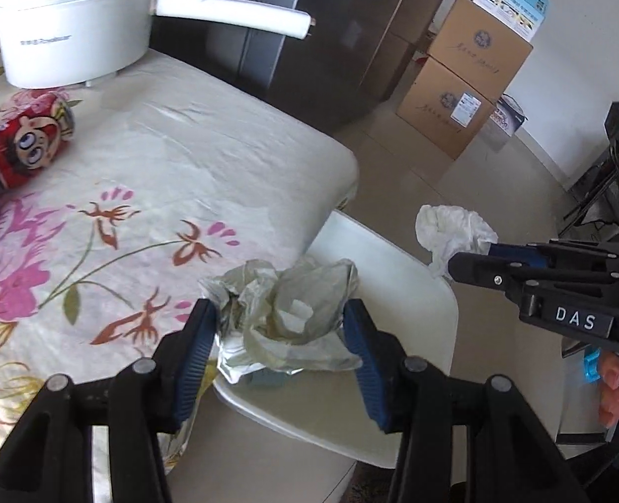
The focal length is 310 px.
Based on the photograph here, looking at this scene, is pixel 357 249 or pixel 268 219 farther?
pixel 357 249

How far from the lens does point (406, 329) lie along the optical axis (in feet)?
1.277

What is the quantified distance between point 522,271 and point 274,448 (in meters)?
0.434

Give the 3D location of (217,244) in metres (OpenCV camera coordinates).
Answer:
(-0.063, -0.005, 0.204)

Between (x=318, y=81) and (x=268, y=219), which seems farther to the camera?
(x=318, y=81)

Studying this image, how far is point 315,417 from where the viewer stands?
0.702 ft

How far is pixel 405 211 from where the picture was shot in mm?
798

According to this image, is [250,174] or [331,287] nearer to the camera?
[331,287]

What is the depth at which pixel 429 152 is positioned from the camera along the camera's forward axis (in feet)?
3.513

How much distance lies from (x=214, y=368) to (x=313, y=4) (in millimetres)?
465

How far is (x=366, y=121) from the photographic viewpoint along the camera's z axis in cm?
100.3

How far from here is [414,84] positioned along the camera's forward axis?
1.020 meters

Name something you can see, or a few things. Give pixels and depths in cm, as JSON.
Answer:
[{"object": "red cartoon can", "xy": [27, 141], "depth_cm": 14.5}, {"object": "bulky crumpled plastic wrapper", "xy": [287, 310], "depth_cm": 12.1}, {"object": "white electric pot", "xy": [79, 17], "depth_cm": 16.5}]

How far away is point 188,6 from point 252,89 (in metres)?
0.203

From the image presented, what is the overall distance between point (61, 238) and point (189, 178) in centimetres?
11.2

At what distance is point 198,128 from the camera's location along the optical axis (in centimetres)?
26.2

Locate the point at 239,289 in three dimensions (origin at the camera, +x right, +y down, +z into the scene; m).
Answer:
(-0.029, 0.016, 0.124)

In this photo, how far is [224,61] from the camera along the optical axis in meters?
0.439
